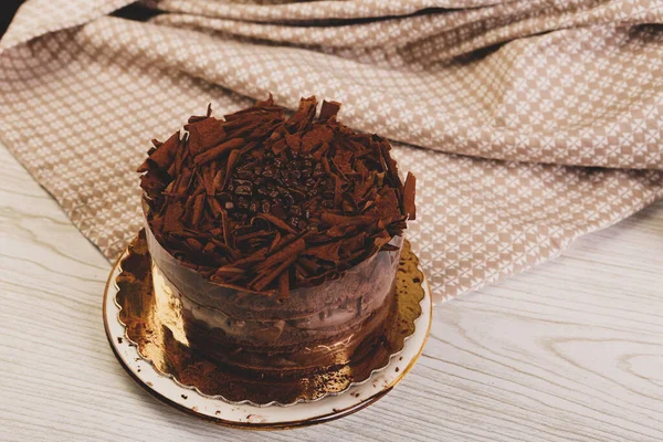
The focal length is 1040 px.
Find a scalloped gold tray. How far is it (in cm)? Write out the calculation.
Pixel: (250, 388)
Edge pixels: (108, 337), (413, 359)
Apparent size = √((413 - 108)² + (359 - 337)²) = 306 px
Real size ≈ 22.8 cm
Depth = focal length × real size / apparent size = 1040 × 22.8 / 306 = 77.5 cm
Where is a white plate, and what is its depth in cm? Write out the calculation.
Pixel: (267, 411)
Edge pixels: (124, 367), (393, 385)
Apparent size = √((393 - 124)² + (385 - 367)²) = 270 px
Real size ≈ 19.4 cm
Depth = focal length × real size / apparent size = 1040 × 19.4 / 270 = 74.7 cm
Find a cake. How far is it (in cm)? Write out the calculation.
Pixel: (275, 238)
Edge pixels: (209, 107), (337, 364)
Apparent size = √((337 - 209)² + (364 - 107)²) = 287 px
Real size ≈ 20.8 cm
Depth = focal length × real size / apparent size = 1040 × 20.8 / 287 = 75.4 cm
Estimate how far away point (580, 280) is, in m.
0.916
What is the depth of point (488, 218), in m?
0.960
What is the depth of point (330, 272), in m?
0.719
